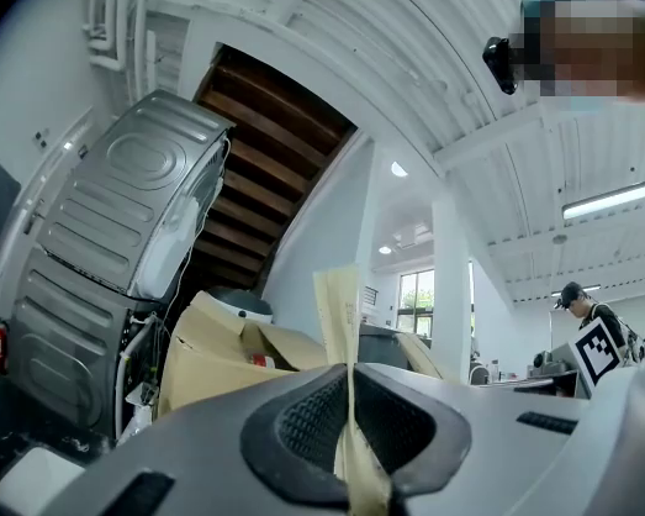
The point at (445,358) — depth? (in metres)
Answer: 1.00
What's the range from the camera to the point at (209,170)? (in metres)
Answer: 0.78
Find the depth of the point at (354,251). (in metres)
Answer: 0.94
